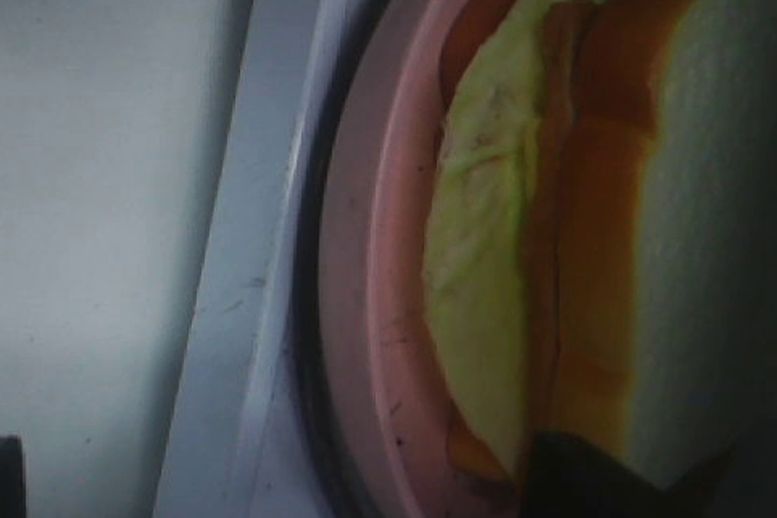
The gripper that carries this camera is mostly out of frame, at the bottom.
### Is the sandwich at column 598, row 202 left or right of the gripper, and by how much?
right: 7.7 cm

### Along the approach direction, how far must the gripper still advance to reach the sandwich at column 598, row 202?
around 8.1 cm

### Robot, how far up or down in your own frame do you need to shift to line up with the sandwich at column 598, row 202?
up: 2.2 cm

